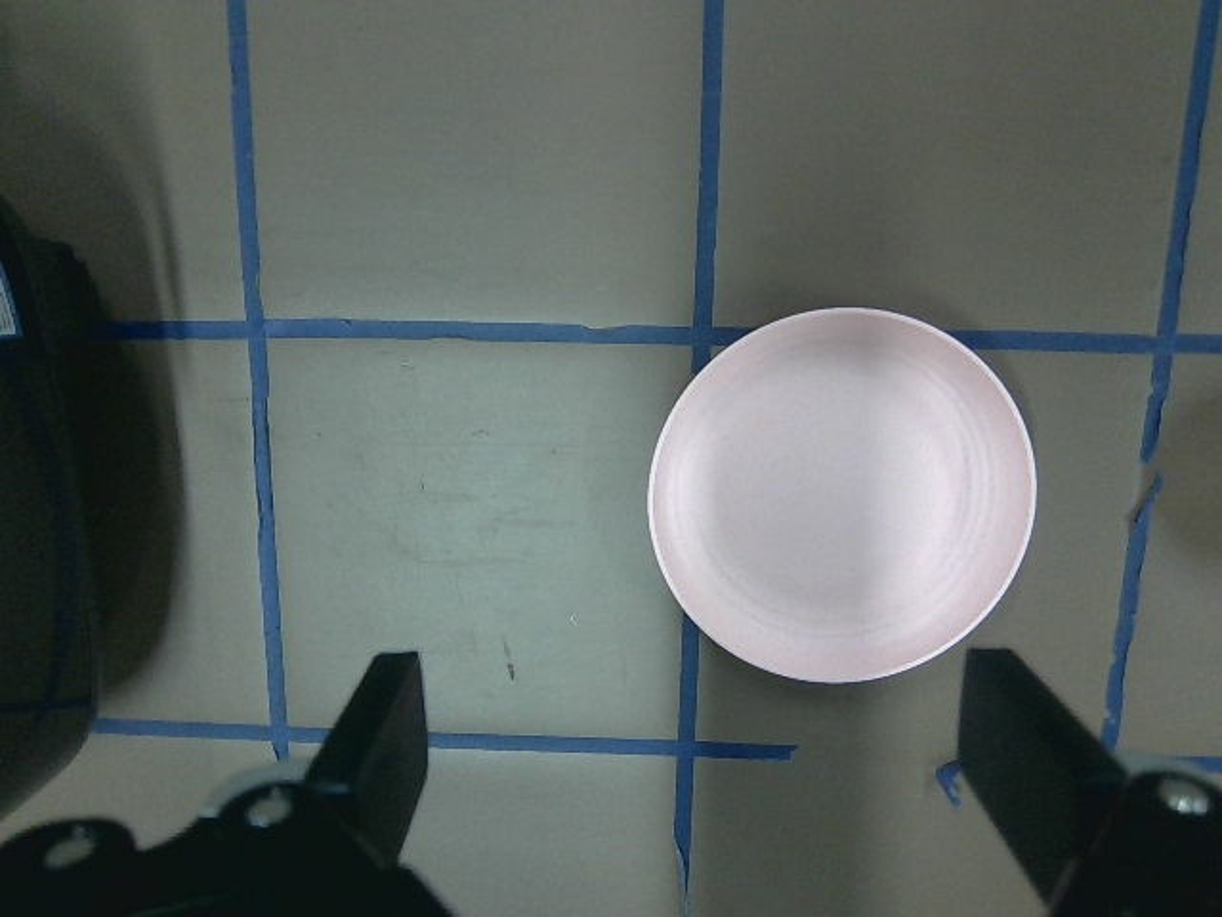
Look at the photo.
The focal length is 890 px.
Please work out how wide the plate is. Answer: ~7.8 inches.
